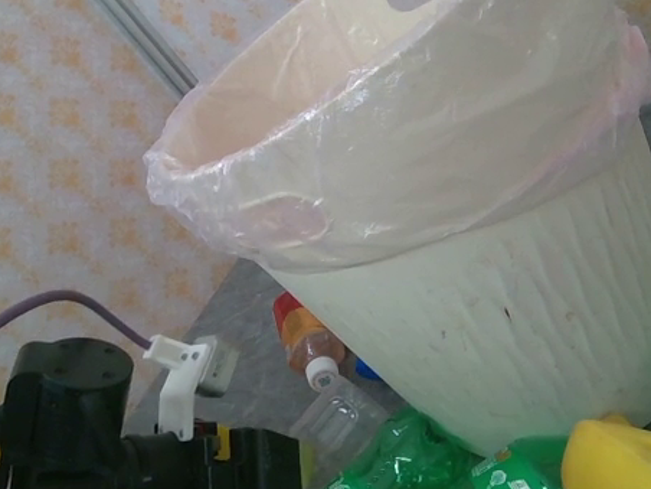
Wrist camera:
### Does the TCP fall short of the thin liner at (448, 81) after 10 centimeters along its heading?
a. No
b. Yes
b

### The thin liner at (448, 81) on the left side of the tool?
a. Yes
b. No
b

